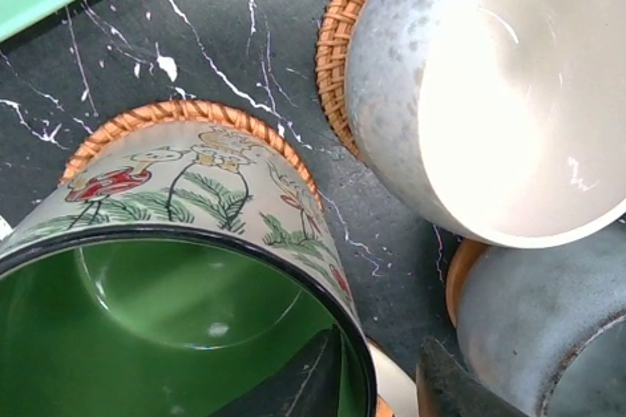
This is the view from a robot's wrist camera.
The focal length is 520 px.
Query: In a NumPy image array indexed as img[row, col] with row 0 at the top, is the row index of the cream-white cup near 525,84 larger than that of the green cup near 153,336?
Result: No.
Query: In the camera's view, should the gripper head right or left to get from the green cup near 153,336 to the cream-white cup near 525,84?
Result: Right.
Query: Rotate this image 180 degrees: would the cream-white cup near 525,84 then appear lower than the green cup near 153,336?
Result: Yes.
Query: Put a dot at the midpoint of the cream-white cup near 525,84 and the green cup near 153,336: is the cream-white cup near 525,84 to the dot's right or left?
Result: Right.
